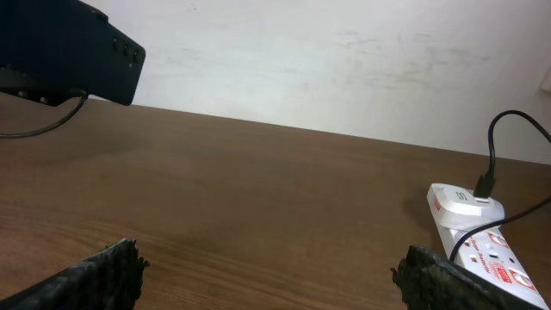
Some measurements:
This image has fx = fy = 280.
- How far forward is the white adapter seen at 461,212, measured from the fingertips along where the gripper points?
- About 0.191 m.
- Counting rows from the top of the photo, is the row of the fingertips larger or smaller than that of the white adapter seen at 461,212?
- Larger.
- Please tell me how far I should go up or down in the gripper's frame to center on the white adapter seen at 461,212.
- Down: 0.121 m.
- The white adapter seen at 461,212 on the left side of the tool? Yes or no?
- No.
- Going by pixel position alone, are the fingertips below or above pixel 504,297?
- Above.
